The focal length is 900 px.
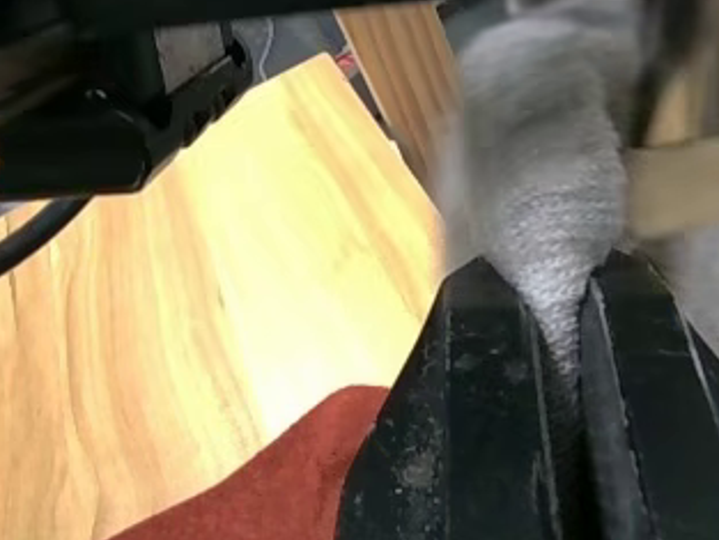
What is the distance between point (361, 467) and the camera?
0.067 meters

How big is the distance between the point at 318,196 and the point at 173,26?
1.237ft

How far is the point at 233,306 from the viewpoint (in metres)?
0.417

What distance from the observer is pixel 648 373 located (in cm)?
6.7

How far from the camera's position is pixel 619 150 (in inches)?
3.47

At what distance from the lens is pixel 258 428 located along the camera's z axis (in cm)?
36.0

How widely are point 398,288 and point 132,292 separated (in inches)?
5.71

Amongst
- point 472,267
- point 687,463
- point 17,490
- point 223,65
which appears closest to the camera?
point 687,463

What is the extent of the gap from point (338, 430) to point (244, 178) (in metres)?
0.196

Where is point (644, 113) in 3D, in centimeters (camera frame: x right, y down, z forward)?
(3.0, -1.6, 9.1)

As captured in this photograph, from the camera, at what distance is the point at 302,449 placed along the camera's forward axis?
336 millimetres

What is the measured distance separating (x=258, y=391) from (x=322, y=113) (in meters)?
0.189

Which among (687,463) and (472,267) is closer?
(687,463)

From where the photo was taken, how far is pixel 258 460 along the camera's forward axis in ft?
1.119

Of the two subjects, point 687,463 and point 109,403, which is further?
point 109,403

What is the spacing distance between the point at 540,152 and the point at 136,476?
0.314 metres

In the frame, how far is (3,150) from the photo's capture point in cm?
9.7

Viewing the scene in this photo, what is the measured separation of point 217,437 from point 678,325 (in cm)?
31.2

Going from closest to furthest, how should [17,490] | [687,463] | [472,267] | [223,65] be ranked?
[687,463] → [472,267] → [223,65] → [17,490]

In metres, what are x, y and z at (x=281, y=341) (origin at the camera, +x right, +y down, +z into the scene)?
(-0.032, 0.029, 0.389)

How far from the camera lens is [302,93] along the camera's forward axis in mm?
529

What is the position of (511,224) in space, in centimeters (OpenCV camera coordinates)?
(1.4, -0.4, 8.5)

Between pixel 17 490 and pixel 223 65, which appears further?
pixel 17 490
